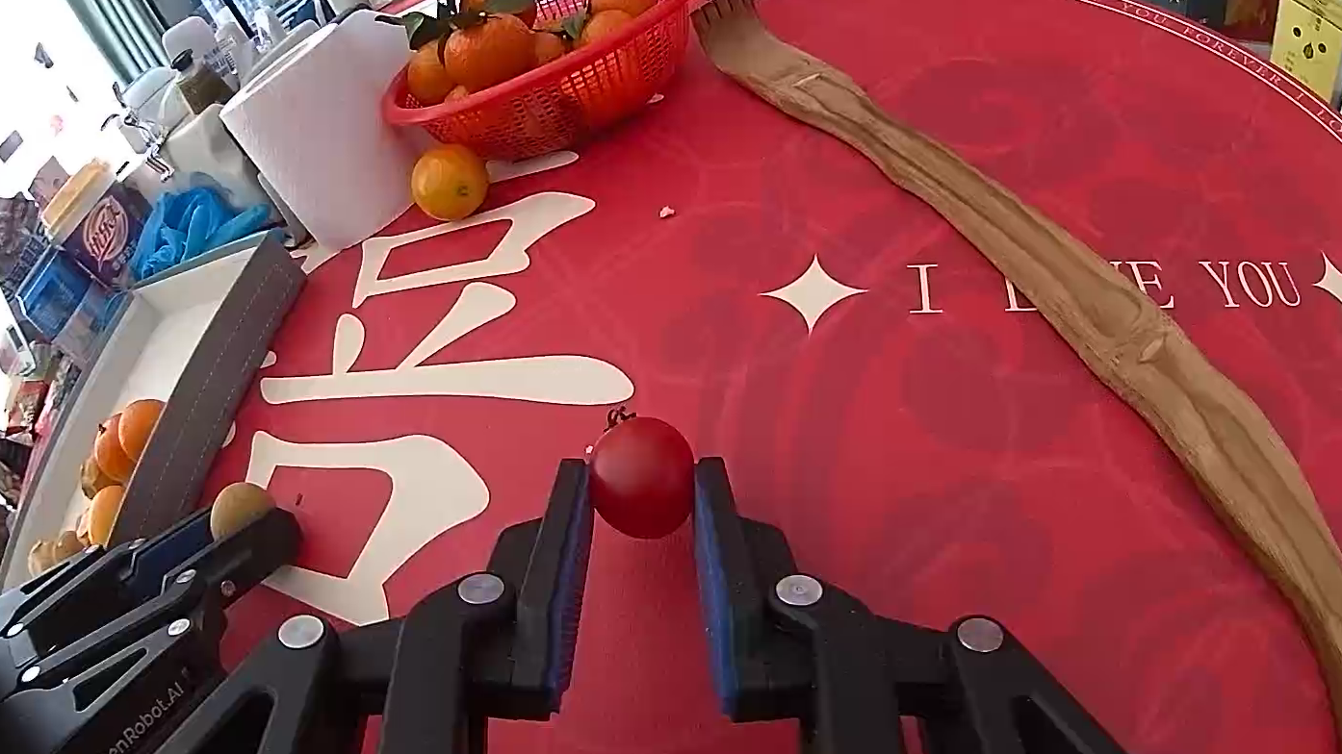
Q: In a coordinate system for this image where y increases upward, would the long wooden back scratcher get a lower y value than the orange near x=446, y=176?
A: yes
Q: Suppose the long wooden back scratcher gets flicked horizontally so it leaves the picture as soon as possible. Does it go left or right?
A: right
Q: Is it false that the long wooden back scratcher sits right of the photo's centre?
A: no
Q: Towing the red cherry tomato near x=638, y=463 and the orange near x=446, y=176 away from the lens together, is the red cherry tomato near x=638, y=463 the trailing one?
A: yes
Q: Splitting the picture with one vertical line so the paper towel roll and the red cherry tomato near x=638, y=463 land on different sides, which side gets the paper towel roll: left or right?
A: left
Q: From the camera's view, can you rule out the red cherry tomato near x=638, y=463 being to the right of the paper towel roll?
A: no
